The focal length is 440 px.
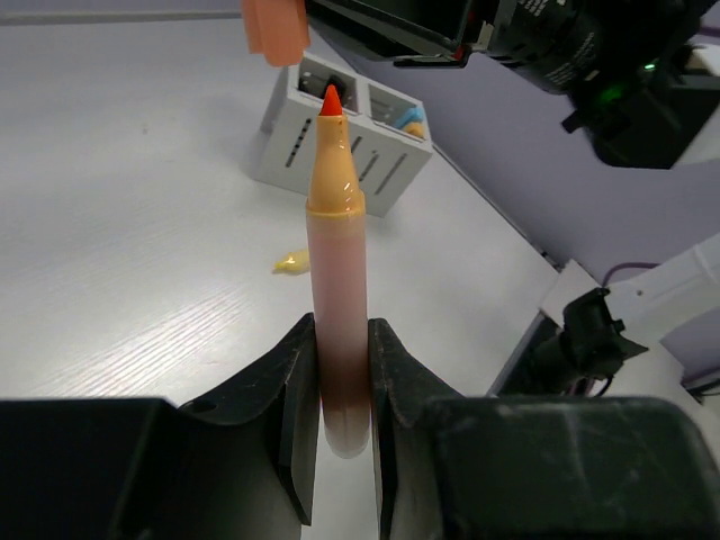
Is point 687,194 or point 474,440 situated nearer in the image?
point 474,440

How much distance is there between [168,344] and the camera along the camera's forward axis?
1.282 feet

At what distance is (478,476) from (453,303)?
0.582 m

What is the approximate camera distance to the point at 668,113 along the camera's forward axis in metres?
0.247

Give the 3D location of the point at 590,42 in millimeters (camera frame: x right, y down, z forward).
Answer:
(119, -123, 229)

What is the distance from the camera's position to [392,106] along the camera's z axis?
1.889 feet

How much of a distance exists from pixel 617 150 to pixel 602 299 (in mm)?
293

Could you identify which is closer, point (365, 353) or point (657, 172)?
point (365, 353)

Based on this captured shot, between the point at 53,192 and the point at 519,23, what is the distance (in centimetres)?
43.0

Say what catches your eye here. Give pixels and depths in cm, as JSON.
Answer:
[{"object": "uncapped orange marker", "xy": [339, 225], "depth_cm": 10.3}]

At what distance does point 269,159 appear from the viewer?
529mm

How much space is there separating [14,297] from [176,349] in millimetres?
131

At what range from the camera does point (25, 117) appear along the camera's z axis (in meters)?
0.450

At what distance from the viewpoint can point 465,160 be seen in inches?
33.51

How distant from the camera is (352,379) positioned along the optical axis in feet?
0.299

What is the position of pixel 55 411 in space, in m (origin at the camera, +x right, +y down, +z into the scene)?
(-0.025, 0.011, 0.035)

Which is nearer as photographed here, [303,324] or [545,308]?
[303,324]

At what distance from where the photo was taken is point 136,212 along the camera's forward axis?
450 millimetres
